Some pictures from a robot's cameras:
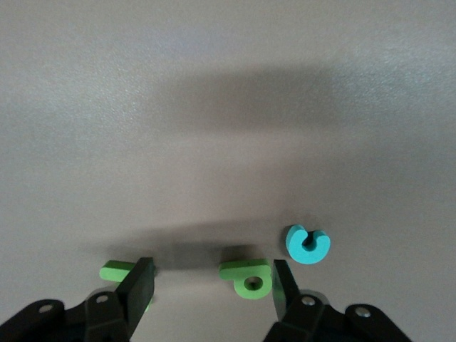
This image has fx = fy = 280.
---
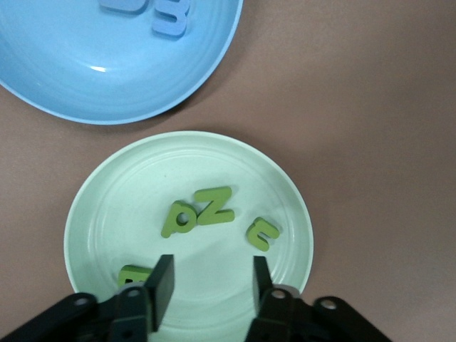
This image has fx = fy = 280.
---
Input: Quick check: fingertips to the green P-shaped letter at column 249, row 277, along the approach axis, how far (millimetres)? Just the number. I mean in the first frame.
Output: 13
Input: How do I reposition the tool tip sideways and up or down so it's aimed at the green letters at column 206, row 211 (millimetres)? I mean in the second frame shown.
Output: 9 to the left and 26 up
